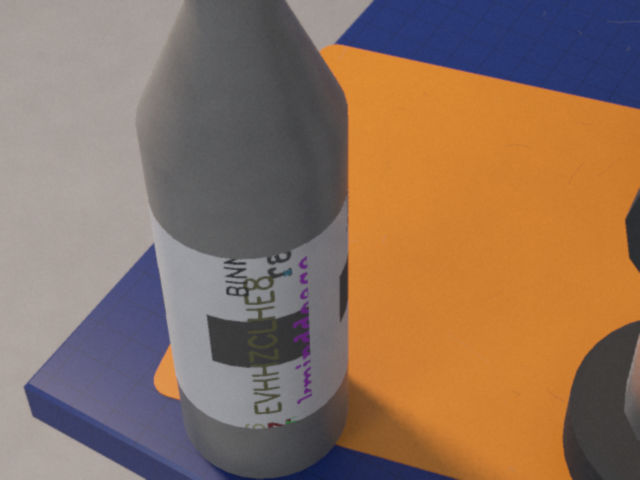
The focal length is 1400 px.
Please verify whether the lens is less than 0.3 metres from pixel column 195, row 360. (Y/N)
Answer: N
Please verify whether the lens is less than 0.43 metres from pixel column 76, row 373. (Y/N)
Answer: N
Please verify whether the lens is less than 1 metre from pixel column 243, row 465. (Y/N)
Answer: Y
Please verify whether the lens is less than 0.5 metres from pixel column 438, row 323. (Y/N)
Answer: N
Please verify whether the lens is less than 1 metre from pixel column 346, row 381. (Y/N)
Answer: Y
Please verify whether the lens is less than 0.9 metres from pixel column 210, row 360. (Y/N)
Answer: Y
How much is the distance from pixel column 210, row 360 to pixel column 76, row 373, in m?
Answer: around 0.123 metres
